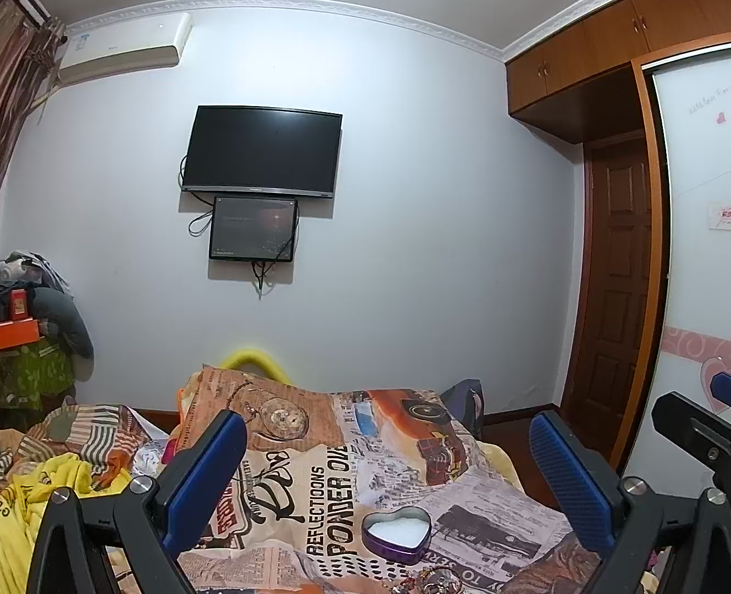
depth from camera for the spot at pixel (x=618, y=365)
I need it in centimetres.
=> 163.1 centimetres.
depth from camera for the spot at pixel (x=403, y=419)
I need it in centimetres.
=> 90.5 centimetres.
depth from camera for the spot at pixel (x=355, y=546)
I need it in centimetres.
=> 38.0 centimetres.
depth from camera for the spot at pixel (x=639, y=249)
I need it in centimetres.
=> 152.3 centimetres.
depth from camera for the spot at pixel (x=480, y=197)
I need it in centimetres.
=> 182.8 centimetres.
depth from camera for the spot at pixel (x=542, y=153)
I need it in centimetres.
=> 193.3 centimetres.
